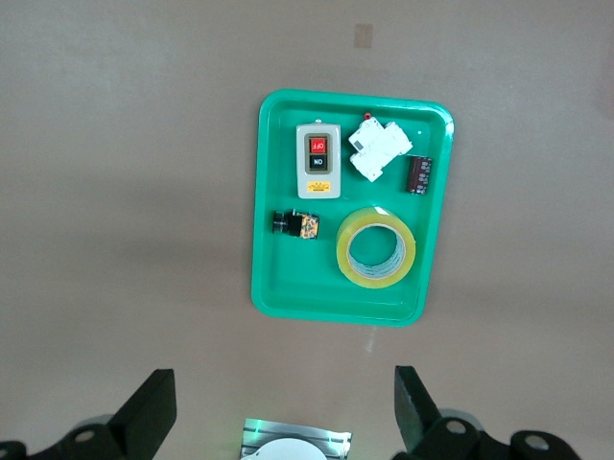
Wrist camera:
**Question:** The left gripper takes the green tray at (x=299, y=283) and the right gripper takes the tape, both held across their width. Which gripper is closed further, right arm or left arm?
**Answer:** right arm

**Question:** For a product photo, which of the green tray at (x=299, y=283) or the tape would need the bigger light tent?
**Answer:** the green tray

